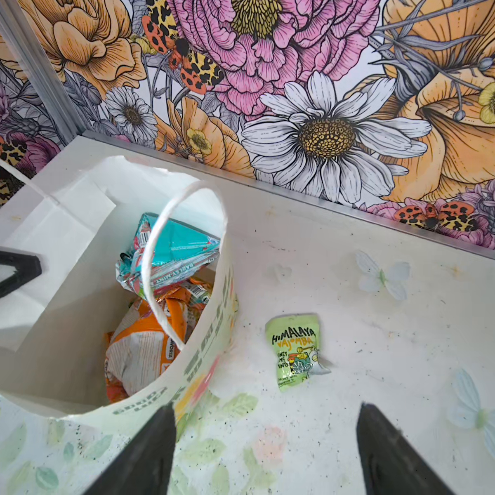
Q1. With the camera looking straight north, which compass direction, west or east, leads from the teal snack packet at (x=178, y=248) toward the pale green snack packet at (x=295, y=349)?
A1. East.

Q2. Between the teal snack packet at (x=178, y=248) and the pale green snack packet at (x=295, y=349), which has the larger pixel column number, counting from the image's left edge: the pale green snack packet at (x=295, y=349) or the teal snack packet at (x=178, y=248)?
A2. The pale green snack packet.

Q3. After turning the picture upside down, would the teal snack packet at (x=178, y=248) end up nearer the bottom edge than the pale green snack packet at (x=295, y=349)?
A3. Yes.

